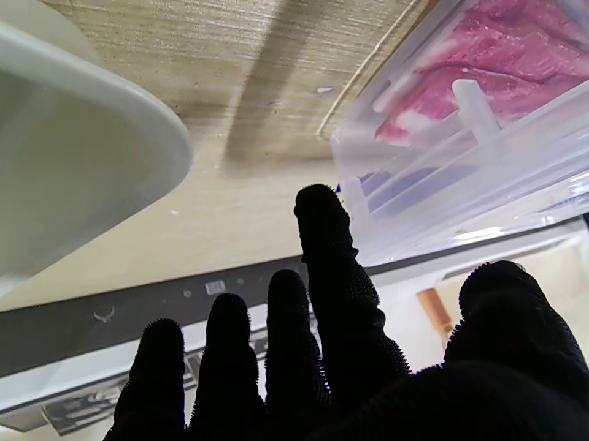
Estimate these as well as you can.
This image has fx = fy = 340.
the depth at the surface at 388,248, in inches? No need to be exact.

Depth: 6 inches.

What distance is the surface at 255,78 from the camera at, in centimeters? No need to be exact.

The camera is 14 centimeters from the surface at 255,78.

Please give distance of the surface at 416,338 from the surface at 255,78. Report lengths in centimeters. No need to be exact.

approx 56 centimeters

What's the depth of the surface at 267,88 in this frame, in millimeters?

Estimated at 142 millimeters.

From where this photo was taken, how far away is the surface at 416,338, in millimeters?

576 millimeters or so.

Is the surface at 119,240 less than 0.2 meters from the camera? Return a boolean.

False

